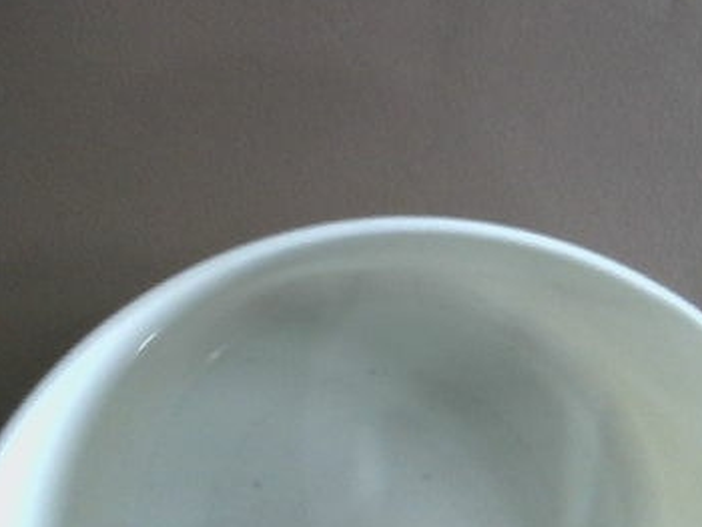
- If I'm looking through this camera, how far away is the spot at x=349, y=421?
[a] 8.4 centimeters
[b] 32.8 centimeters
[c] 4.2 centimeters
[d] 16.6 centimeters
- [d]
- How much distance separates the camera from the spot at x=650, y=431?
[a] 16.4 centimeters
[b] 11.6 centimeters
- [a]
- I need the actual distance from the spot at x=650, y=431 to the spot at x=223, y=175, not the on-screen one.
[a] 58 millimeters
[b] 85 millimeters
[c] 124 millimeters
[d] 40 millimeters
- [b]
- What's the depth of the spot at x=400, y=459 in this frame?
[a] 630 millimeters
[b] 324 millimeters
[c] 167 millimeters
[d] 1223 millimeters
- [c]
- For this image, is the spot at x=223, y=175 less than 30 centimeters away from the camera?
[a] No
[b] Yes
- [b]
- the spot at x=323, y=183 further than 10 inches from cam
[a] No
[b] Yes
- [a]
